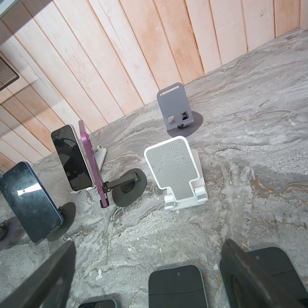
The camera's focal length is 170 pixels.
**Question:** What's the forward offset of the dark round stand @ column 126, row 191 from the fingertips along the tool axis (cm)? A rough figure will do.
**Answer:** 22 centimeters.

**Question:** How far must the arm move sideways so the gripper is aligned with the dark round stand @ column 126, row 191 (cm)? A rough figure will do.
**Answer:** Left by 4 centimeters.

**Question:** Relative to my gripper, is the dark blue phone @ column 27, row 199 on the left or the right?
**Answer:** Left.

**Question:** find the forward offset of the dark blue phone @ column 27, row 199 from the fingertips along the gripper's pointing direction
In cm, please. A rough figure will do.
**Answer:** 21 centimeters.

